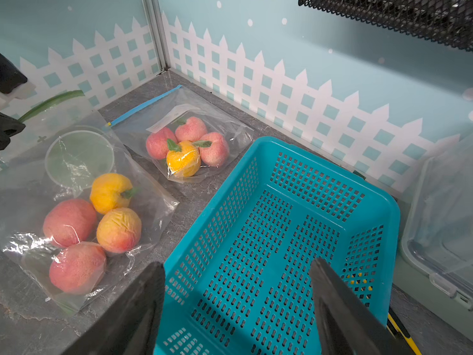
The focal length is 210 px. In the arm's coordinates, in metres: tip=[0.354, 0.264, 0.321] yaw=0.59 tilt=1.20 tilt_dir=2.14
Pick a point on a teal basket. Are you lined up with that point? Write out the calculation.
Teal basket: pixel (265, 224)
Going straight down, the gripper lands at: (227, 340)
Error right in the picture: about 0.071 m
Error up in the picture: about 0.172 m
Picture right, in the arm's axes = (cos(yaw), sin(yaw)) = (cos(0.59), sin(0.59)) = (0.831, 0.556)
Picture up, in the arm's axes = (-sin(yaw), cos(yaw)) = (-0.556, 0.831)
Move = error right * picture right + error up * picture up = 0.071 * (0.831, 0.556) + 0.172 * (-0.556, 0.831) = (-0.037, 0.182) m
New position = tip + move = (0.354, 0.264) + (-0.037, 0.182) = (0.317, 0.446) m
Distance to move = sqrt((-0.037)^2 + 0.182^2) = 0.186 m
Lined up (within 0.02 m)? 0.186 >= 0.02, so no
